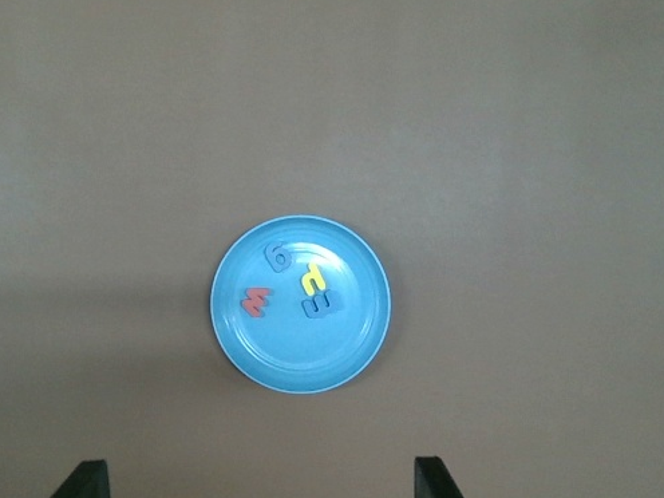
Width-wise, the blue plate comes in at 19.6 cm.
